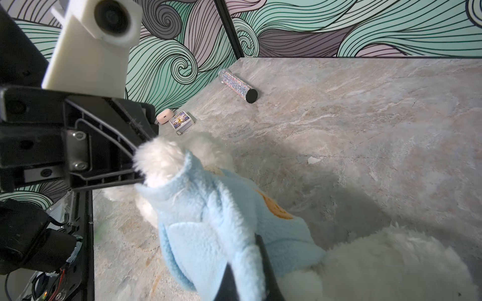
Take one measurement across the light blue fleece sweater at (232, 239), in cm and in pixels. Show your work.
True span ≈ 5.8 cm
Edges: (184, 165), (264, 288)
Apparent span = √((264 − 184)² + (288 − 165)²) = 147 px
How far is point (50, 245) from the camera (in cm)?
31.6
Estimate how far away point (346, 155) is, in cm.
27.2
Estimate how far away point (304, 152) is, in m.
0.30
